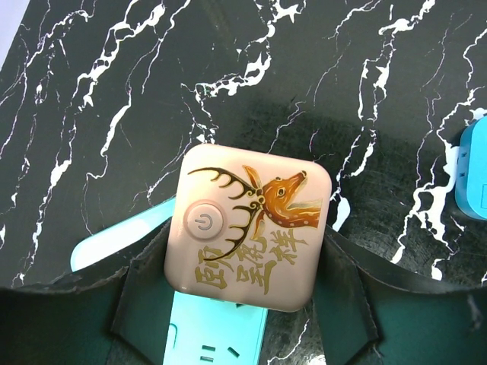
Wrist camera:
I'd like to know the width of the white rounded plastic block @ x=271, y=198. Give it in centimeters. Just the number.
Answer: 5.5
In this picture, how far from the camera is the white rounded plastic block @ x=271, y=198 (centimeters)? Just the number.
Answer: 10.7
